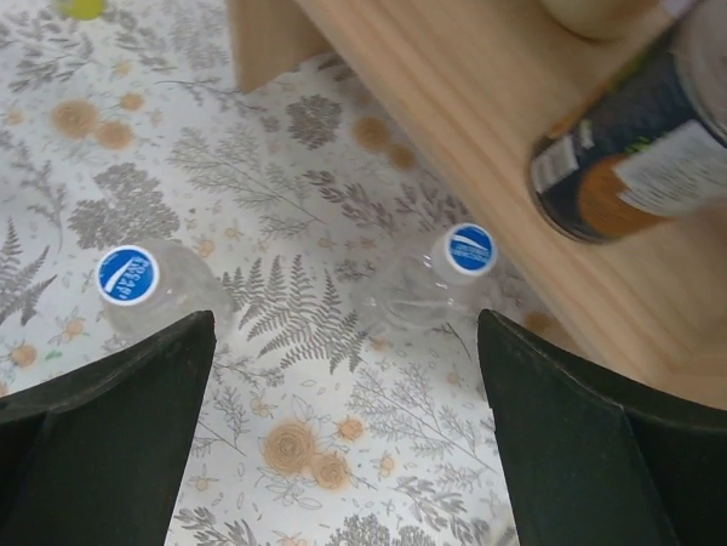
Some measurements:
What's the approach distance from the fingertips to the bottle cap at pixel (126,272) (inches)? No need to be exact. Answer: About 2 in along the axis.
